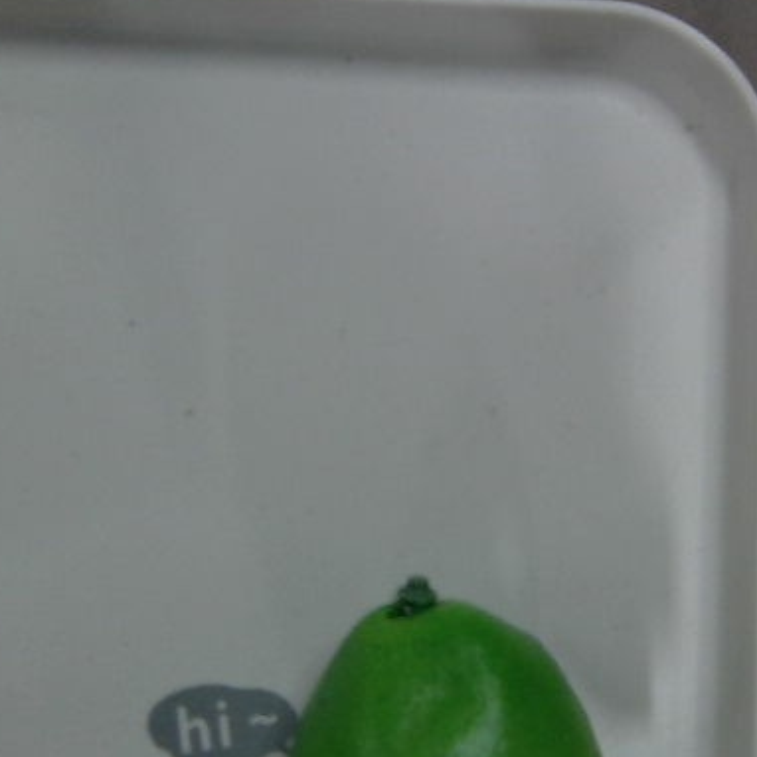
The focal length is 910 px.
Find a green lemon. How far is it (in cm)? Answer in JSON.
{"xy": [441, 716], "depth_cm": 15.3}
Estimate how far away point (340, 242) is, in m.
0.18
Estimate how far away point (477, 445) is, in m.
0.18
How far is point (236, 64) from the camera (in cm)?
18.2
